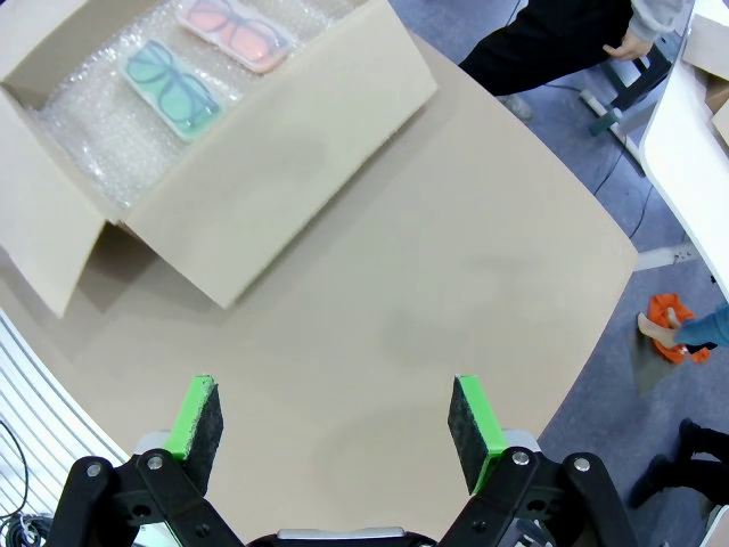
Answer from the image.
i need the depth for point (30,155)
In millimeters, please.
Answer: Point (30,155) sits about 269 mm away.
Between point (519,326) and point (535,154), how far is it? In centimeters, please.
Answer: My estimate is 22.0 cm.
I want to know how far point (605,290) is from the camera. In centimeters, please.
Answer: Approximately 47.8 cm.
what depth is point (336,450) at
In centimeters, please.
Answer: About 39.3 cm from the camera.
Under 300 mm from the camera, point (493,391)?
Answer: no
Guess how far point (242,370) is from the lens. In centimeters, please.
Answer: The camera is 38.6 cm from point (242,370).
